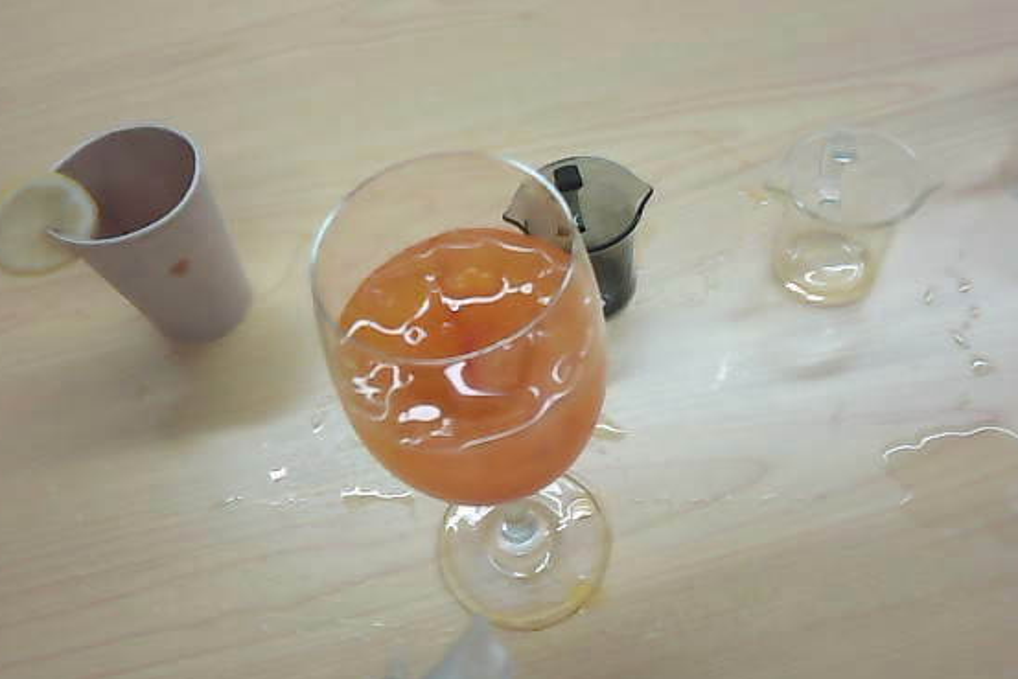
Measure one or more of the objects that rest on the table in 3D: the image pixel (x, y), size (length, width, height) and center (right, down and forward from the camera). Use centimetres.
1. wine glass: [459, 317], [7.5, 7.1, 19.2], [-0.3, 3.8, 28.4] cm
2. clear measuring cup: [844, 194], [7.1, 7.0, 4.1], [15.7, -6.3, 42.2] cm

